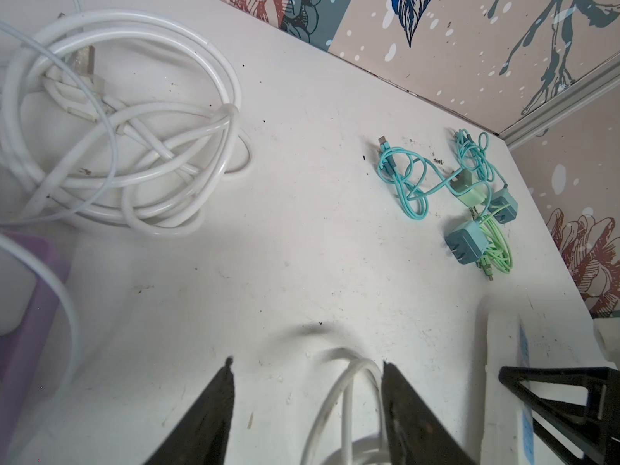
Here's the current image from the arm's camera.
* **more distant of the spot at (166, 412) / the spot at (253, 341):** the spot at (253, 341)
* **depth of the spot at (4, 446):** 11.9 centimeters
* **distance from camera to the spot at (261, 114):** 28.0 centimeters
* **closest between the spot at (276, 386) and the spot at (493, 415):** the spot at (276, 386)
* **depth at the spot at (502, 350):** 28.9 centimeters
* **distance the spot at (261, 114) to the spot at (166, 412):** 25.4 centimeters
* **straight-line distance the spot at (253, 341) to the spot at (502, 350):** 27.3 centimeters
